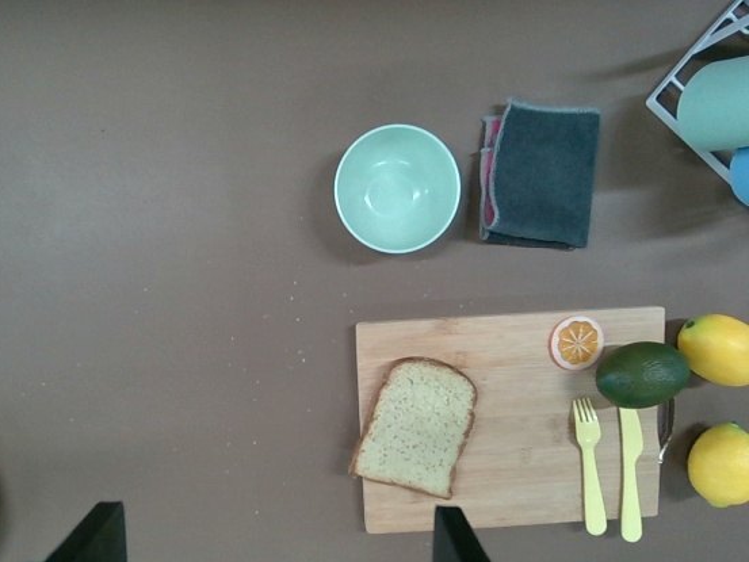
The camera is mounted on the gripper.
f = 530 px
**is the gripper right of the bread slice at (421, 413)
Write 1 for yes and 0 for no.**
0

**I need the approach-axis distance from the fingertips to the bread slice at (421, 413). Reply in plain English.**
About 38.2 centimeters along the axis.

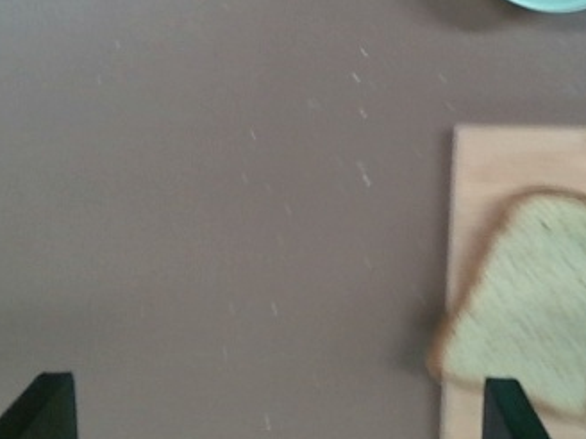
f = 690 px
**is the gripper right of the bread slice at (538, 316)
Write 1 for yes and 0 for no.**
0

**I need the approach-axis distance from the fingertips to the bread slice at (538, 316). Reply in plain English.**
About 27.3 centimeters along the axis.

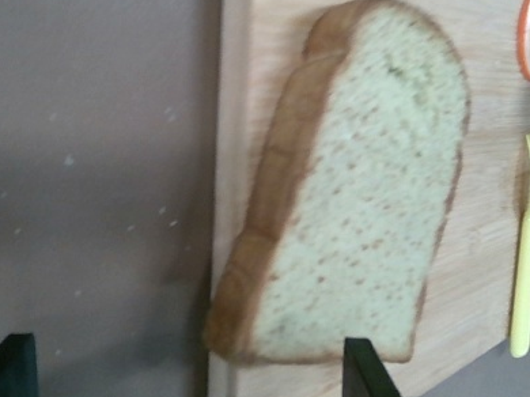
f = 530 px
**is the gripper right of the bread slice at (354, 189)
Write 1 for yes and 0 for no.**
0

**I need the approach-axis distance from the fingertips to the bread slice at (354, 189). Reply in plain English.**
About 3.9 centimeters along the axis.

